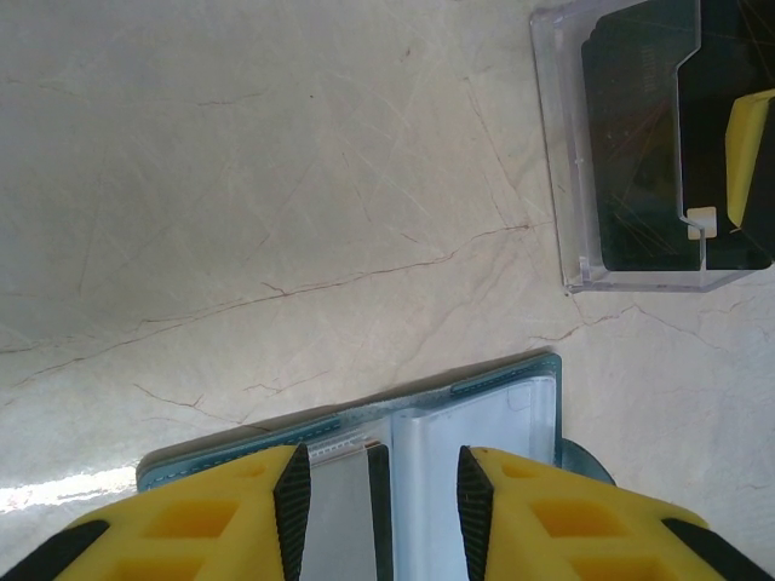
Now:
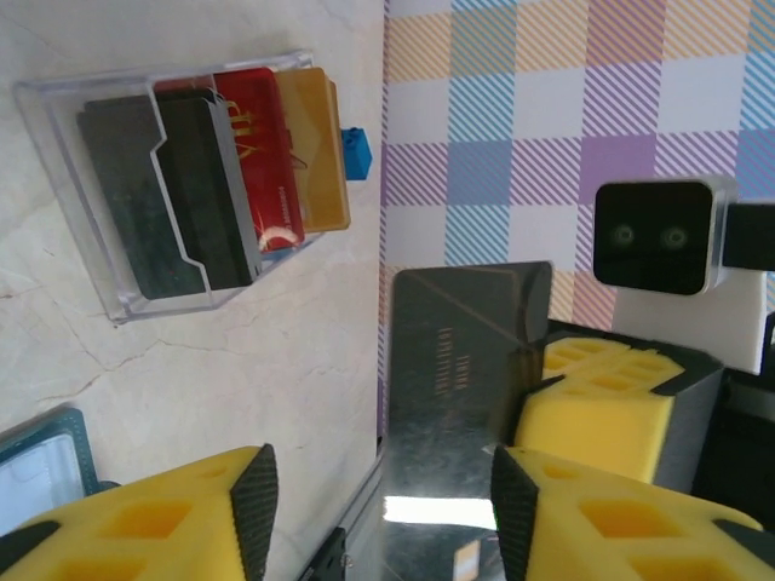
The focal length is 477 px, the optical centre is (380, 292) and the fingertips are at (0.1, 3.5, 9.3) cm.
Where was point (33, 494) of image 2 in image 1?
[519, 426]
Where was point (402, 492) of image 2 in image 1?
out of view
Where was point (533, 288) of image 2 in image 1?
out of view
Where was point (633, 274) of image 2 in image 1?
out of view
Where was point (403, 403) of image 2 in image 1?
out of view
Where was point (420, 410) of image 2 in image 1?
out of view
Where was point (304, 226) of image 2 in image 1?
out of view
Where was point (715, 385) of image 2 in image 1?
out of view
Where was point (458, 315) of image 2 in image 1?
out of view
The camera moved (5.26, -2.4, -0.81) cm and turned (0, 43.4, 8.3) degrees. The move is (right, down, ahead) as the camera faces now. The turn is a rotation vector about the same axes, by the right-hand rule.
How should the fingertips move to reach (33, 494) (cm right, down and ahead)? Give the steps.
Match in image 1: (519, 426)
Lens distortion: small
Corrected for the turn = (519, 426) rotated by (0, -43.4, -8.3) degrees = (158, 440)
Shift in x = 158 − 33 = 125 px
Pixels from centre = 158 − 380 = -222 px
Depth = (focal length × move right − pixels from centre × move ahead) ÷ shift = (477 × 5.26 − (-222) × (-0.81)) ÷ 125 = (2509.02 − 179.82) ÷ 125 = 2329.2 ÷ 125 = 18.6 cm
Right of the camera ≈ -13.7 cm
Down from the camera ≈ 8.0 cm
From the fingertips = (right, down, depth) − fingertips = (-13.7, 8.0, 18.6) − (0.1, 3.5, 9.3) = (-13.8, 4.5, 9.3) cm
Would closing now pinch that exact spot? no
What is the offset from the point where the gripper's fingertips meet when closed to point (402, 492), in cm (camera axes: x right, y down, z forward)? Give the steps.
Match in image 1: out of view, so can't triangulate
Estimated depth ≈ 11.0 cm
Right of the camera = (x − centre x) × depth ÷ focal length = (402 − 380) × 11.0 ÷ 477 = 0.5 cm
Down from the camera = (y − centre y) × depth ÷ focal length = (492 − 292) × 11.0 ÷ 477 = 4.6 cm
From the fingertips = (right, down, depth) − fingertips = (0.5, 4.6, 11.0) − (0.1, 3.5, 9.3) = (0.4, 1.1, 1.7) cm
Would closing now pinch that exact spot? maybe
